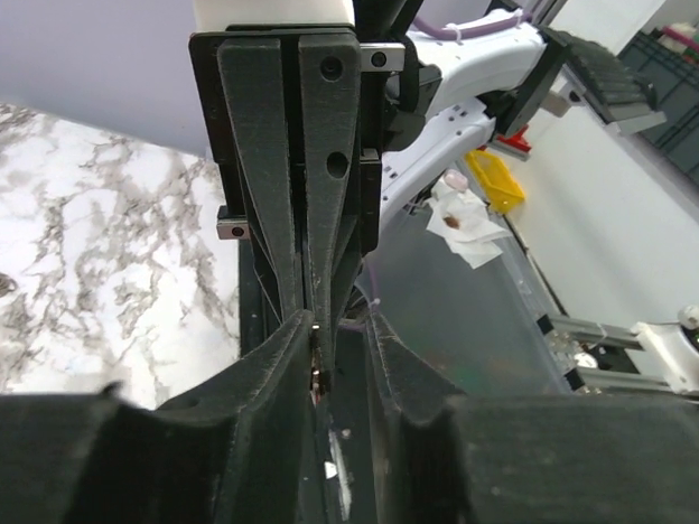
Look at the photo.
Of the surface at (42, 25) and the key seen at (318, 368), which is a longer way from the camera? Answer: surface at (42, 25)
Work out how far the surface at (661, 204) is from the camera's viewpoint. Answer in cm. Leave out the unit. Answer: 214.4
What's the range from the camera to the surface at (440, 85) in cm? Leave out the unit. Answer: 33.2
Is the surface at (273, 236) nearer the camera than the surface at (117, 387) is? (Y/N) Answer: Y
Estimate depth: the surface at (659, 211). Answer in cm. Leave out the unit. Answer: 215.0
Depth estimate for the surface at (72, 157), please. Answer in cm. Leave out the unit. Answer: 55.7
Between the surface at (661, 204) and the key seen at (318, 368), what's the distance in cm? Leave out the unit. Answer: 255.4
